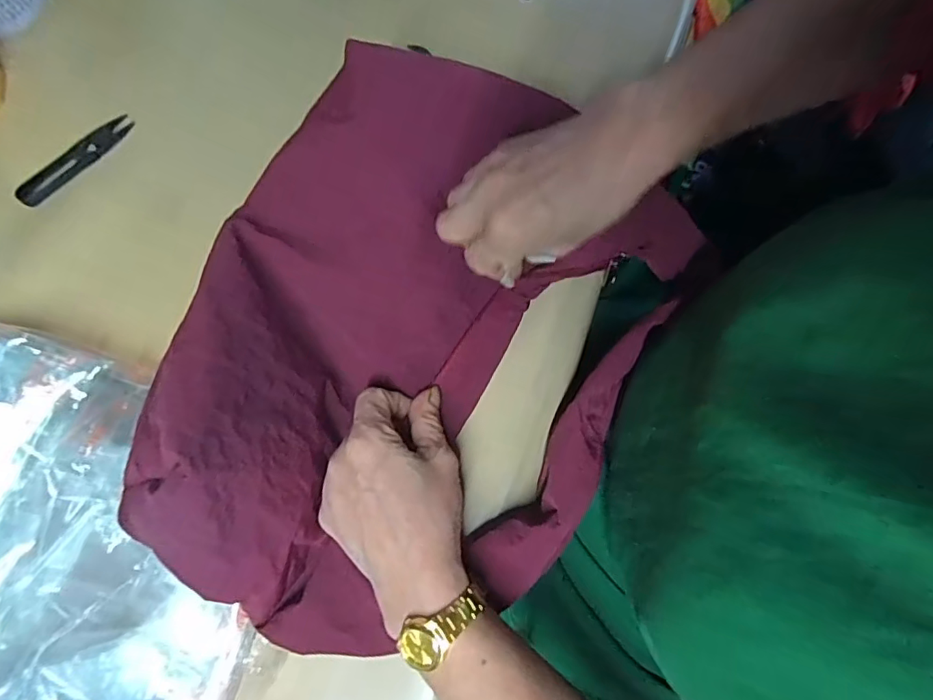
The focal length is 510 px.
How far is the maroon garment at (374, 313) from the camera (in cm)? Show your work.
Edge pixels: (537, 89), (268, 642)
Real size ≈ 36.7 cm
Apparent size = √((537 − 268)² + (642 − 89)²) = 615 px
Distance = focal length × real size ÷ apparent size = 510 × 36.7 ÷ 615 = 30.4 cm
